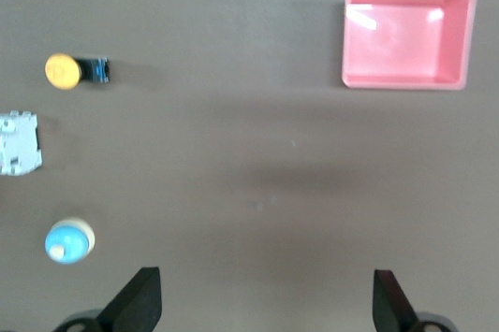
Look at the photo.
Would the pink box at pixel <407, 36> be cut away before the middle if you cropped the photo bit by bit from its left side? no
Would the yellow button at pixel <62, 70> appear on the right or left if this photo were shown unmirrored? left
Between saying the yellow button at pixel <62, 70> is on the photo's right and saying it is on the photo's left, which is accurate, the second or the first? the second
